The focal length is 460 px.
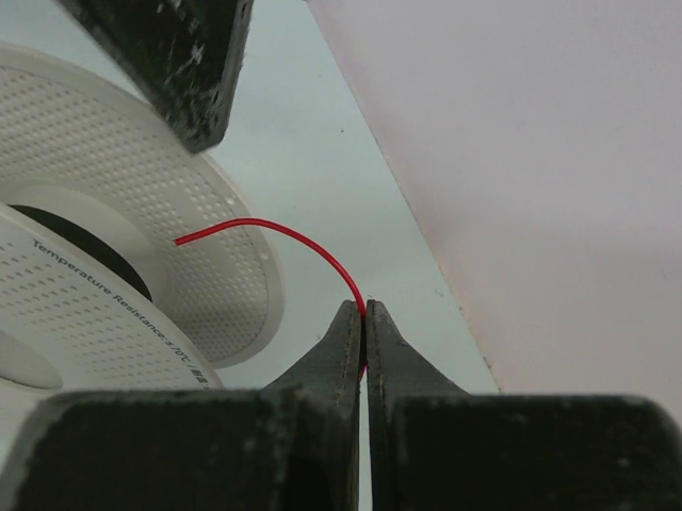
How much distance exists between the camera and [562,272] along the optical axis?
53.3 centimetres

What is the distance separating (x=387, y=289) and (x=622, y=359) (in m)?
0.278

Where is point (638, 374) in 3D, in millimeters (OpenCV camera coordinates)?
(332, 132, 489)

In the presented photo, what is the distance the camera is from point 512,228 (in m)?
0.569

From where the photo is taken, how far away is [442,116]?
617mm

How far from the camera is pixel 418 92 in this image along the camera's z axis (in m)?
0.638

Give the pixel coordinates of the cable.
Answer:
(282, 229)

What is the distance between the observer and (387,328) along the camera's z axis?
0.114 metres

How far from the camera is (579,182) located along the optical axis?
510mm

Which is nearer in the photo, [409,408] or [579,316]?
[409,408]

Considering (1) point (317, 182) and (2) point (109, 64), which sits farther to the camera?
(1) point (317, 182)

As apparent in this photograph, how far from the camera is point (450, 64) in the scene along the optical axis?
0.601 meters

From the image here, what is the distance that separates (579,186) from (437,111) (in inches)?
8.46

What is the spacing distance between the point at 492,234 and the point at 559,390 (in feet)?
0.690

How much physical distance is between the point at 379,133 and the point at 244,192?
0.994ft

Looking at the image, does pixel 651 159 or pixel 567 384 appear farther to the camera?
pixel 567 384

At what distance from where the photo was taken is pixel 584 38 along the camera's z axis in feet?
1.609

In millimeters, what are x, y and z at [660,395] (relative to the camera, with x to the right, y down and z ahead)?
(349, 153, 478)

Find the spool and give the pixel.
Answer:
(48, 287)
